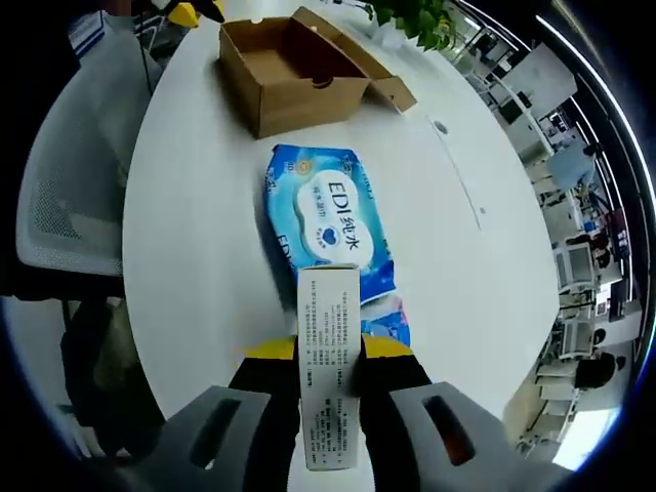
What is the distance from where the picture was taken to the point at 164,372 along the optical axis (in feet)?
0.50

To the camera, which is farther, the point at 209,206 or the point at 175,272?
the point at 209,206

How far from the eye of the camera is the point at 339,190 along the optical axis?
0.22 metres

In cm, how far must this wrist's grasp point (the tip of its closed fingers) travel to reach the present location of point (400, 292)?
15.2

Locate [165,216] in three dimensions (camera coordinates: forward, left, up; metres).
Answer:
(0.198, 0.189, 0.029)

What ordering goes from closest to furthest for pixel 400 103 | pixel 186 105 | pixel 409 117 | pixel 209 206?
pixel 209 206 → pixel 186 105 → pixel 400 103 → pixel 409 117

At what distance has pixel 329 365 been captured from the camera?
0.09m

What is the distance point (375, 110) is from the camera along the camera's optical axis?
34.2 centimetres

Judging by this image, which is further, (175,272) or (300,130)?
(300,130)

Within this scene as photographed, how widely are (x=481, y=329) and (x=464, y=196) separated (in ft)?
0.82

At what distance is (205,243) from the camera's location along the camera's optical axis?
8.13 inches

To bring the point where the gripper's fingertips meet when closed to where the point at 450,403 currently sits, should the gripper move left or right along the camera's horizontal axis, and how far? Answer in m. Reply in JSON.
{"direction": "right", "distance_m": 0.027}

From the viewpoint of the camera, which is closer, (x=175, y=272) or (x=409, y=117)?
(x=175, y=272)

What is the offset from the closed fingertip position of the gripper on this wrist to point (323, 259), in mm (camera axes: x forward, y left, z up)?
(69, 16, 39)

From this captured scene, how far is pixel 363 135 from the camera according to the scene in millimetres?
311

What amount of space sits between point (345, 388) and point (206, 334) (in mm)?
170

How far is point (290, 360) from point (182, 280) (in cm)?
17.7

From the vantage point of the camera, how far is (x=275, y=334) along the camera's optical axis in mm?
204

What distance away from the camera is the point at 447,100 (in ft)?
1.55

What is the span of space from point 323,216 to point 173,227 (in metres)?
0.17

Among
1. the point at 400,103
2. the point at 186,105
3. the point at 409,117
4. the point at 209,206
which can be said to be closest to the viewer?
the point at 209,206

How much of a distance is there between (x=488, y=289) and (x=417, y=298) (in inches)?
7.25

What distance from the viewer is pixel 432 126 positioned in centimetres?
38.7

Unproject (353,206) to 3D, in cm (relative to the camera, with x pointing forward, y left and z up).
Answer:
(22.4, -2.5, 3.7)

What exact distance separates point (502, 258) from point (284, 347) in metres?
0.47

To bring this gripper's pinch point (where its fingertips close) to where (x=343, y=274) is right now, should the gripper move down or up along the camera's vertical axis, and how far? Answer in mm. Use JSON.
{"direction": "up", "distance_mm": 40}

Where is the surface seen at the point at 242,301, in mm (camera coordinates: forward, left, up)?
(203, 88, -61)
